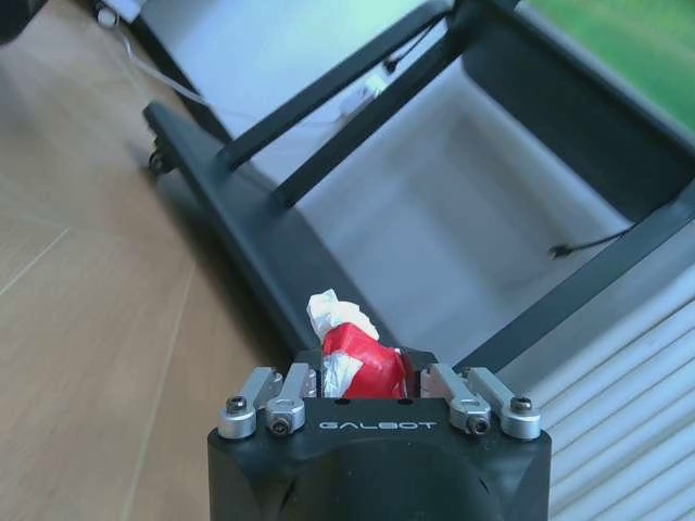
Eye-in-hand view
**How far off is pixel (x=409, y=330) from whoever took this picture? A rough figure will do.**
roughly 921 mm

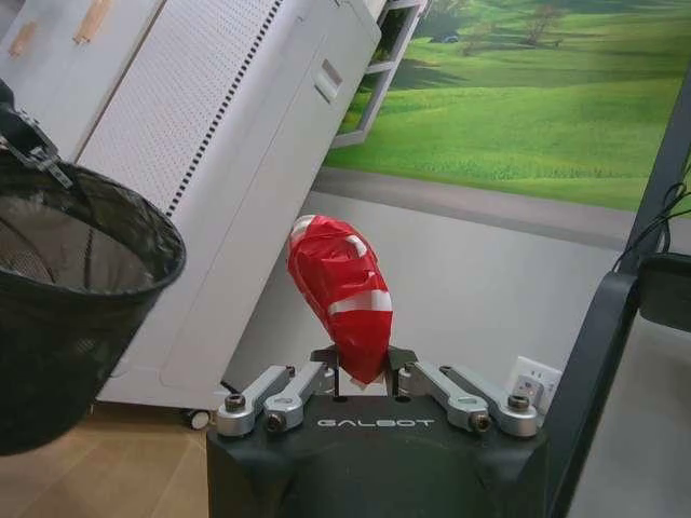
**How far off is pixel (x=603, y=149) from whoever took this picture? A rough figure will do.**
roughly 882 mm

